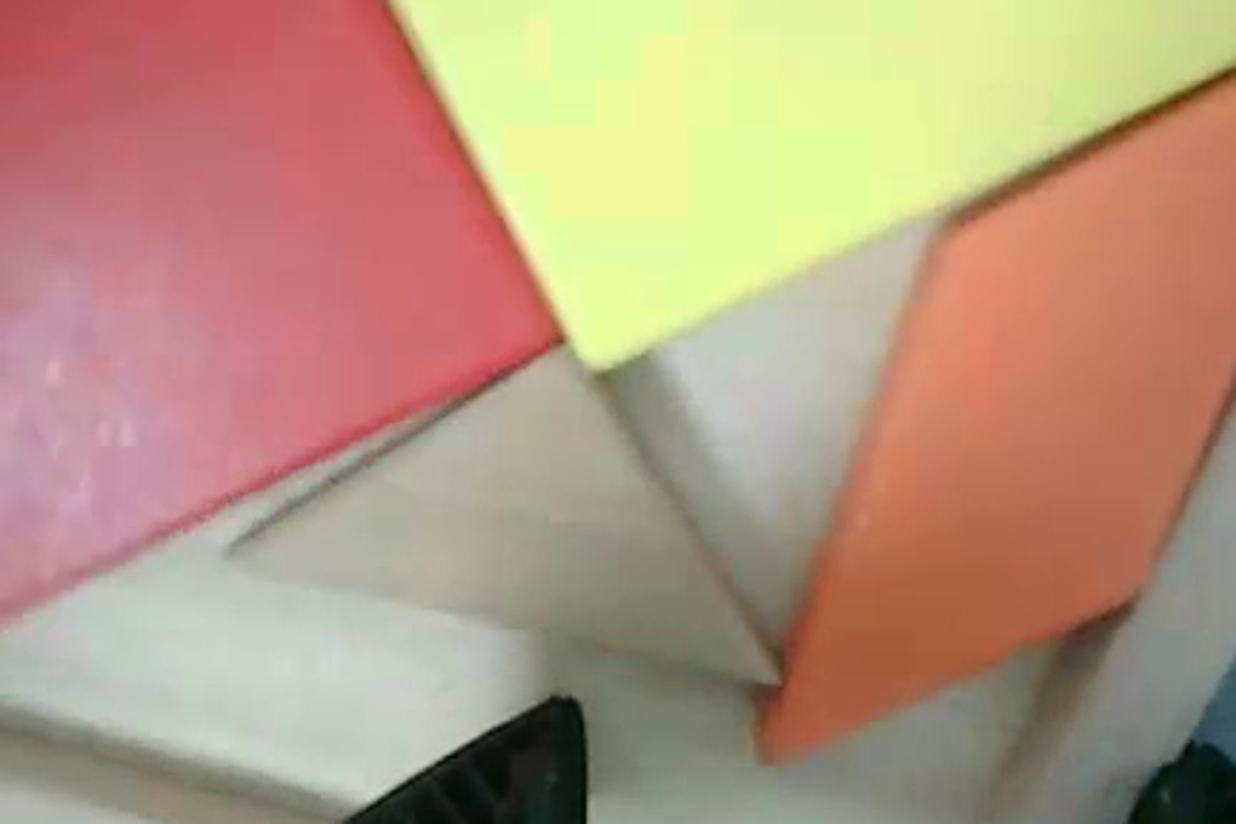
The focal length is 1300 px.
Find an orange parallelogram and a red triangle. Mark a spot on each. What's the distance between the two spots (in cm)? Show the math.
Orange parallelogram: at (1074, 396), depth ≈ 11.3 cm
Red triangle: at (155, 281), depth ≈ 11.6 cm
Difference across the image ≈ 8.1 cm
Depth difference = 11.6 − 11.3 = 0.3 cm
Distance = √(difference across the image² + depth difference²) = √(8.1² + 0.3²) = 8.1 cm
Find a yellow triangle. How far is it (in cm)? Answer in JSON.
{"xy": [842, 50], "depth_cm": 10.5}
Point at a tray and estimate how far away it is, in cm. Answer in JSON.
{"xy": [1097, 822], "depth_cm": 12.6}
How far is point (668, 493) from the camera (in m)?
0.122
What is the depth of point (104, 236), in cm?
11.5
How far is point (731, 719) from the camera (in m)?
0.132
